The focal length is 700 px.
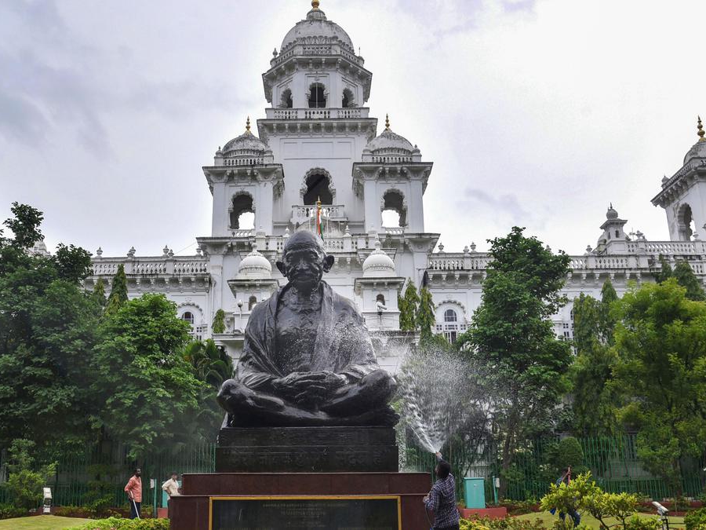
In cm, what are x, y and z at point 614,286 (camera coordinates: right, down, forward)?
(1664, 140, 4552)

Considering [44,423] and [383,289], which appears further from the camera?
[383,289]

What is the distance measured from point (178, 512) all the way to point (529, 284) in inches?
987

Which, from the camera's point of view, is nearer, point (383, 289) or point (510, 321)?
point (510, 321)

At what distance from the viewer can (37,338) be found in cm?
2489

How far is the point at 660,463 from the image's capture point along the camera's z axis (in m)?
23.7

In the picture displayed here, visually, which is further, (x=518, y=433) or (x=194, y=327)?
(x=194, y=327)

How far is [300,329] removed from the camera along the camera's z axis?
9.47 meters

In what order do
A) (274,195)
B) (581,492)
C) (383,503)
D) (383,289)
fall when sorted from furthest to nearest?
(274,195) → (383,289) → (581,492) → (383,503)

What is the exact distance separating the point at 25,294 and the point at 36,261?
227cm

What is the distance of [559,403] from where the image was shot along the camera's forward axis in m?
29.2

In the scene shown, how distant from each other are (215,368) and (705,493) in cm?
1892

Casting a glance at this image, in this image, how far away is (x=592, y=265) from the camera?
45.5m

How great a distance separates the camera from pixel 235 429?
27.8ft

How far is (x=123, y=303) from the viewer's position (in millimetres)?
31252

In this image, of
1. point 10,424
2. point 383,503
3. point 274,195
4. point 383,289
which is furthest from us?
point 274,195

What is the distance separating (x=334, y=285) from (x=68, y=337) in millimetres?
18194

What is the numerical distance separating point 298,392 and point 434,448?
1838 centimetres

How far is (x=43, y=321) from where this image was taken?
25072 mm

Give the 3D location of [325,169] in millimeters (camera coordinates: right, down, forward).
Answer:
(-1942, -6628, 48402)

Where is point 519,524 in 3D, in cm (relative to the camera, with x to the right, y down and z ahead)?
(349, 544, 1490)

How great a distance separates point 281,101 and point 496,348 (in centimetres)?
3033

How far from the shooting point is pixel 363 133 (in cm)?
4882
